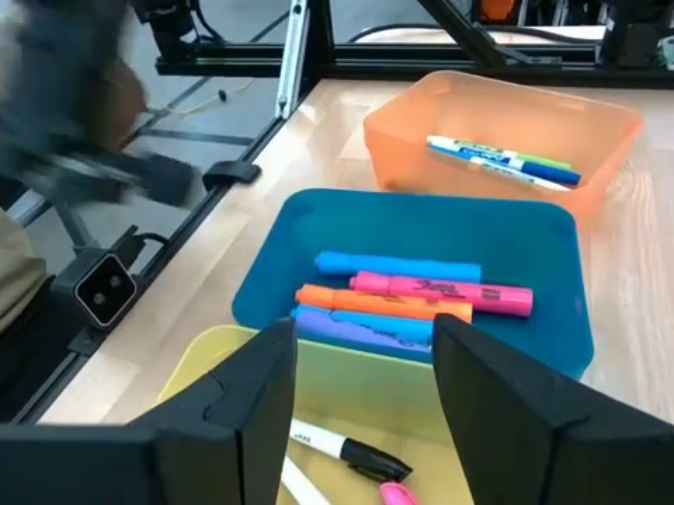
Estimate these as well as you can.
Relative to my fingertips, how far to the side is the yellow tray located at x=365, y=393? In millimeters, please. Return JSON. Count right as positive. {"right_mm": 15}
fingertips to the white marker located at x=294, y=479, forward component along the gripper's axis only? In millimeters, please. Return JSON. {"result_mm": 86}
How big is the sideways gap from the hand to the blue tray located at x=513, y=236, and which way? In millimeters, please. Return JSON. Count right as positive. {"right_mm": 117}
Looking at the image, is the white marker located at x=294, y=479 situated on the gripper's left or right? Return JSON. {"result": "left"}
